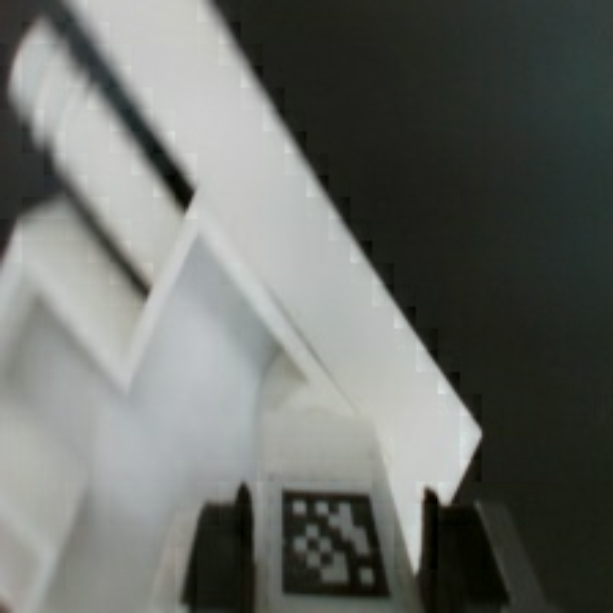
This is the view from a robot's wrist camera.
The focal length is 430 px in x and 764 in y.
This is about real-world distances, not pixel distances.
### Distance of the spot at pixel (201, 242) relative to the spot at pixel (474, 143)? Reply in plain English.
A straight line from the spot at pixel (474, 143) to the spot at pixel (201, 242) would be 3.8 inches long.

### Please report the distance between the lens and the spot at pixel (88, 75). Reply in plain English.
The depth of the spot at pixel (88, 75) is 5.1 inches.

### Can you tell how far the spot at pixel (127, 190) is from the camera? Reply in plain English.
Along the camera's viewing axis, the spot at pixel (127, 190) is 4.8 inches out.

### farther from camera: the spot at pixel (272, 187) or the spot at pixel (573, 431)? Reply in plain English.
Looking at the spot at pixel (272, 187) and the spot at pixel (573, 431), the one further back is the spot at pixel (573, 431).

